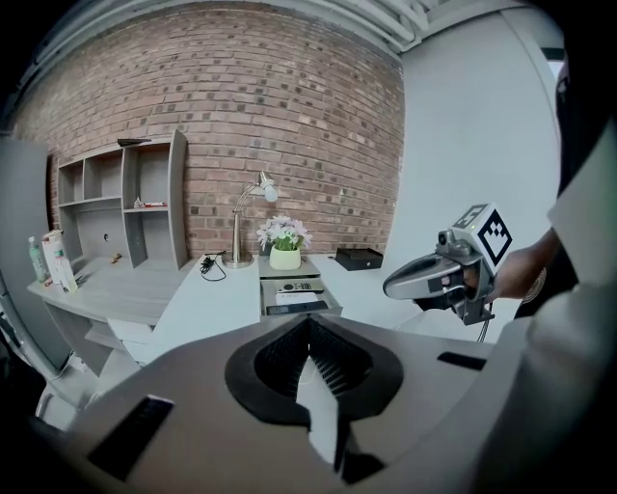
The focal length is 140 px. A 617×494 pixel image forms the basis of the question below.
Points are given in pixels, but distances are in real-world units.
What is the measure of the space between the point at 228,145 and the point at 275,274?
64.1cm

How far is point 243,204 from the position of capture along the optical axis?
2.253ft

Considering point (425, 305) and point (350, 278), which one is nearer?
point (425, 305)

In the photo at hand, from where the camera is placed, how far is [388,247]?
43.97 inches

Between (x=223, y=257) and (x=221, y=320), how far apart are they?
0.381m

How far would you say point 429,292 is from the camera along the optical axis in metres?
0.147

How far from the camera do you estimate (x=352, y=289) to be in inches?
22.45

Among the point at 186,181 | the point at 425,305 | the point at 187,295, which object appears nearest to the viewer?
the point at 425,305

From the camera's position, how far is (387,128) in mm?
808

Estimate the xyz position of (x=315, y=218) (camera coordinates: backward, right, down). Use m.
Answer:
(-0.845, 0.059, -0.153)

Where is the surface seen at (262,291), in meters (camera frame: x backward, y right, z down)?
(-0.468, -0.145, 0.160)

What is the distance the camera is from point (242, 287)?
493 mm

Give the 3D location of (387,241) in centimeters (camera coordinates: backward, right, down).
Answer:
(-112.2, 67.7, -2.4)

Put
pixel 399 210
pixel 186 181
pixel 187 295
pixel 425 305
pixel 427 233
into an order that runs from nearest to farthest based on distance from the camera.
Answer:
pixel 425 305, pixel 187 295, pixel 186 181, pixel 427 233, pixel 399 210

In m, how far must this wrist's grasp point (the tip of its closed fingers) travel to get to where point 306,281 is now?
0.438

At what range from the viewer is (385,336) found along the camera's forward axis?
63 millimetres

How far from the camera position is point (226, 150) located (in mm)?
576

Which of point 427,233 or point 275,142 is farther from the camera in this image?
point 427,233

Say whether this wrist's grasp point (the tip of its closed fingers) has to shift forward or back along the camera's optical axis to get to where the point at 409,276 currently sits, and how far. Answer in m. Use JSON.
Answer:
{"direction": "forward", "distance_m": 0.061}

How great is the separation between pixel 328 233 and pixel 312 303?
552mm

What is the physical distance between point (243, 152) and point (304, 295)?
0.695 m

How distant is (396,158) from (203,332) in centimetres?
143.0

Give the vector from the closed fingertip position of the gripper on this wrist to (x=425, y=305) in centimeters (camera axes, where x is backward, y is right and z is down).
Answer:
(-7.8, 18.7, 4.6)

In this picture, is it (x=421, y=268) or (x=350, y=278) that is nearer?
(x=421, y=268)

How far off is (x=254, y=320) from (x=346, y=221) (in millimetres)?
781

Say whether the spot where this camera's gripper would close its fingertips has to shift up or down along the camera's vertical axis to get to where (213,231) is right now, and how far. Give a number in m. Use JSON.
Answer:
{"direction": "up", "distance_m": 0.123}

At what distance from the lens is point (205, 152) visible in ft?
1.786
